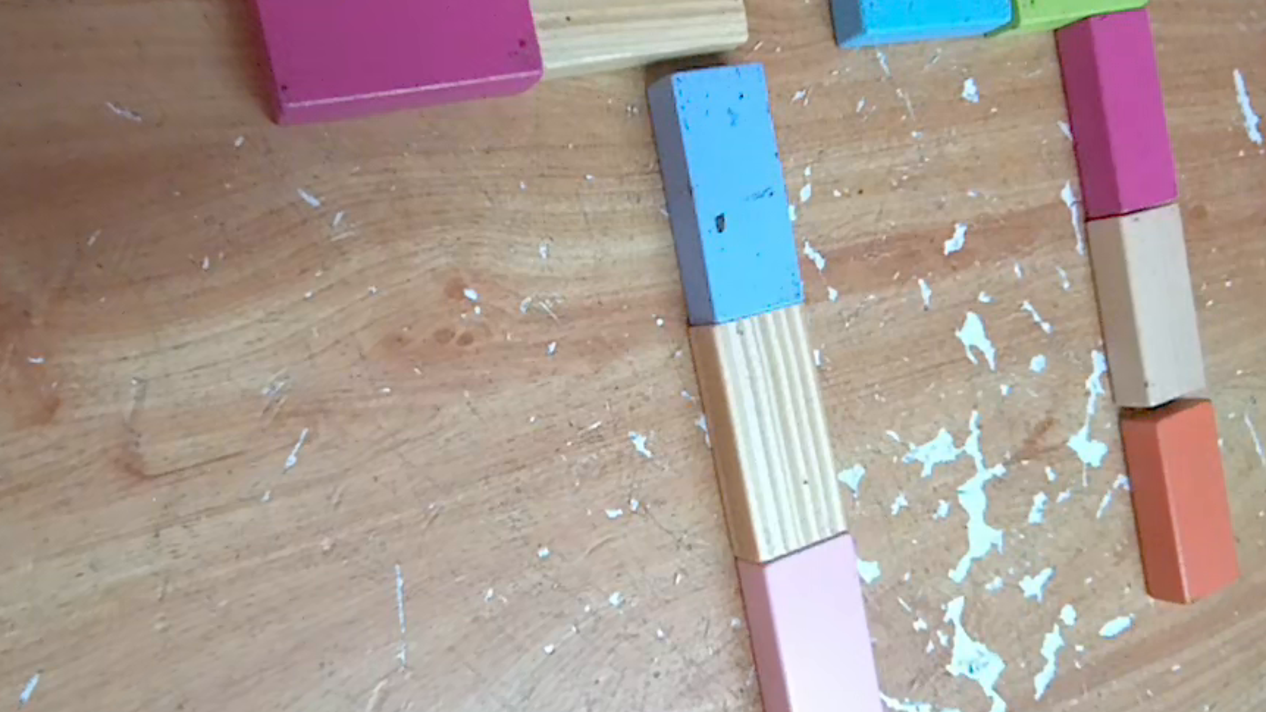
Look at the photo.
From the viewpoint of this photo, the blue block at 724,185 is 10.0 inches away.
The width across the blue block at 724,185 works out to 1.3 inches.
